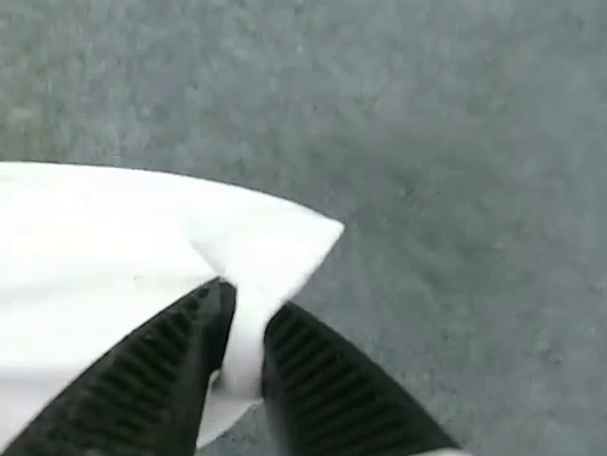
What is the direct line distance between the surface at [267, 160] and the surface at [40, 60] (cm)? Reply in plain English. About 15.1cm apart.
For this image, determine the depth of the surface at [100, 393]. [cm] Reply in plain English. 9.4cm, roughly.
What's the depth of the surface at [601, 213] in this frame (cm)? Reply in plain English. 39.5cm from the camera.
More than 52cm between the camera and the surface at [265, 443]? no
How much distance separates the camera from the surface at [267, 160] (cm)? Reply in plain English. Roughly 35.7cm.
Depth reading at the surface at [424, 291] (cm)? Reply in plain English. 35.4cm, roughly.
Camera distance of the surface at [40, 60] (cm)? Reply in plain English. Somewhere near 34.5cm.
